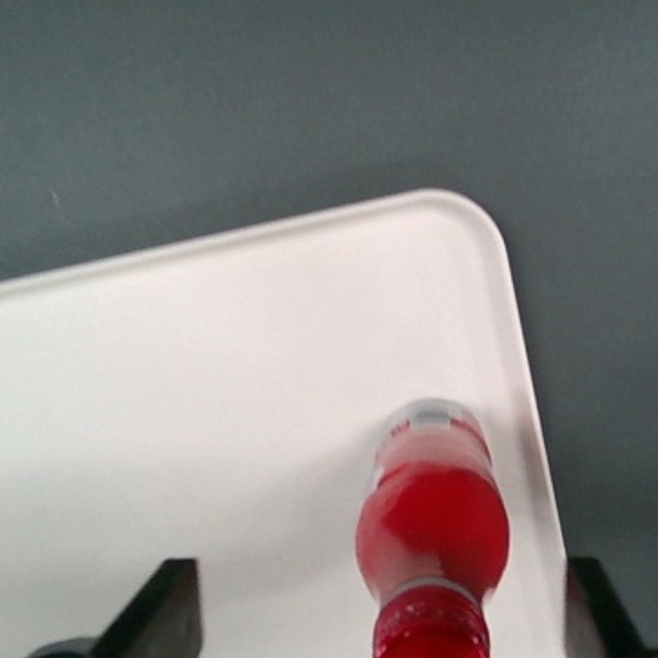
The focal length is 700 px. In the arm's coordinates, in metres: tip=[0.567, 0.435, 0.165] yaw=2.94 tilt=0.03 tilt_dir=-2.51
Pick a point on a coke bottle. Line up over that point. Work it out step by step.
Coke bottle: at (434, 537)
Spot straight below the gripper: (382, 497)
Error right in the picture: about 0.014 m
Error up in the picture: about -0.004 m
Picture right, in the arm's axes = (cos(yaw), sin(yaw)) = (cos(2.94), sin(2.94)) = (-0.980, 0.200)
Picture up, in the arm's axes = (-sin(yaw), cos(yaw)) = (-0.200, -0.980)
Move = error right * picture right + error up * picture up = 0.014 * (-0.980, 0.200) + (-0.004) * (-0.200, -0.980) = (-0.013, 0.007) m
Target = tip + move = (0.567, 0.435) + (-0.013, 0.007) = (0.554, 0.442) m
Length of the move = sqrt((-0.013)^2 + 0.007^2) = 0.015 m
Lined up already (within 0.02 m)? 0.015 < 0.02, so yes
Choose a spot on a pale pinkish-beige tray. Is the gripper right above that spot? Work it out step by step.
Pale pinkish-beige tray: at (102, 410)
Spot straight below the gripper: (382, 497)
Error right in the picture: about -0.128 m
Error up in the picture: about 0.008 m
Picture right, in the arm's axes = (cos(yaw), sin(yaw)) = (cos(2.94), sin(2.94)) = (-0.980, 0.200)
Picture up, in the arm's axes = (-sin(yaw), cos(yaw)) = (-0.200, -0.980)
Move = error right * picture right + error up * picture up = -0.128 * (-0.980, 0.200) + 0.008 * (-0.200, -0.980) = (0.124, -0.033) m
Target = tip + move = (0.567, 0.435) + (0.124, -0.033) = (0.691, 0.402) m
Length of the move = sqrt(0.124^2 + (-0.033)^2) = 0.128 m
Lined up (within 0.02 m)? 0.128 >= 0.02, so no
